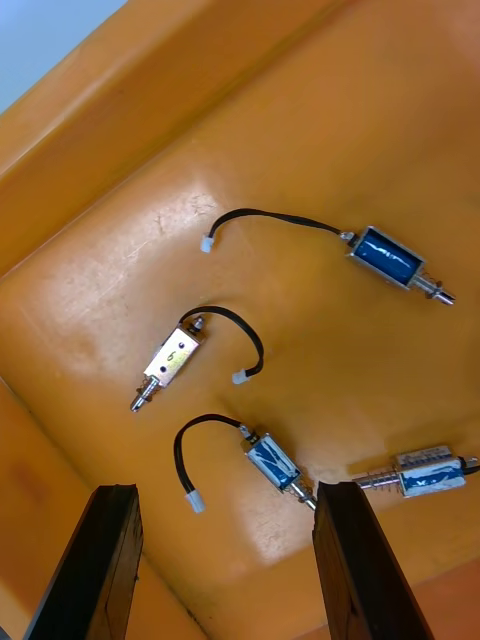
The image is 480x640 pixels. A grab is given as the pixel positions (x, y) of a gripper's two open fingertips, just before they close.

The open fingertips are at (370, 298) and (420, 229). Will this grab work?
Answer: Yes

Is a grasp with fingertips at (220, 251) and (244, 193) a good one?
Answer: No

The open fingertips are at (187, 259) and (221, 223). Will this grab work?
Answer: No

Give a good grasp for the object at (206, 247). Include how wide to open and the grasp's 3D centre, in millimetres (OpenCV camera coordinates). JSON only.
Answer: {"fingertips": [[216, 191], [246, 247]], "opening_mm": 30, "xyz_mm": [1, -42, 184]}

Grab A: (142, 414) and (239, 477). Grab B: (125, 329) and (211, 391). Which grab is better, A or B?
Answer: B

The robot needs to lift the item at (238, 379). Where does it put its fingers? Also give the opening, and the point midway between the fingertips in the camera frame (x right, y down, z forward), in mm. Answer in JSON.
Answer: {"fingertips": [[149, 321], [249, 406]], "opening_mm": 67, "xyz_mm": [-16, 27, 199]}

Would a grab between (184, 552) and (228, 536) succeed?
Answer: No

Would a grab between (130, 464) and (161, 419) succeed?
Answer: No

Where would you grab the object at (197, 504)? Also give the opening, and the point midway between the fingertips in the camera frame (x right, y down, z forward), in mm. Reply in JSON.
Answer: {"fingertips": [[167, 476], [211, 455]], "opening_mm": 28, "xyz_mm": [-22, 84, 210]}

